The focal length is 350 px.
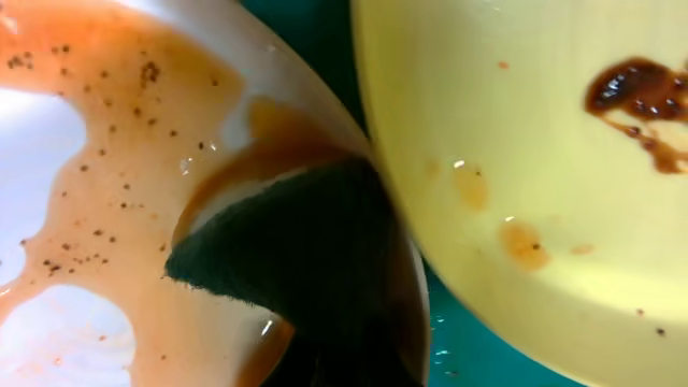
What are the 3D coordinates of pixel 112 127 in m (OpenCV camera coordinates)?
(-0.058, -0.016, 0.087)

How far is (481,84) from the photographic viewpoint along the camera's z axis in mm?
82

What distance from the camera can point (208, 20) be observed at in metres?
0.080

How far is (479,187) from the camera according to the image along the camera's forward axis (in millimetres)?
90

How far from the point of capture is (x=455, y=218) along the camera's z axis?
3.56 inches

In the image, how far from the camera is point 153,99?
3.37 inches

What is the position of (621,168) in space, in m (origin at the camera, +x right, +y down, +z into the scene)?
(0.072, -0.006, 0.088)

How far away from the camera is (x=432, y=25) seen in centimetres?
7.8

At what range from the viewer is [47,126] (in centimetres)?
8.7

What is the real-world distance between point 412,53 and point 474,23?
0.049 feet

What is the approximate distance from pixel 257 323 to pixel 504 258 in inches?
2.86

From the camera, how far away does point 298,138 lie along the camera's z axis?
88 millimetres

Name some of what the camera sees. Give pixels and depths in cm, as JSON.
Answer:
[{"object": "dark sponge", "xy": [306, 242], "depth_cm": 7.7}, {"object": "plate", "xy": [87, 215], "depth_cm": 9.3}]

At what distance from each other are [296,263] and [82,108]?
66mm

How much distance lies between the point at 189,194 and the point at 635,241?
0.393ft
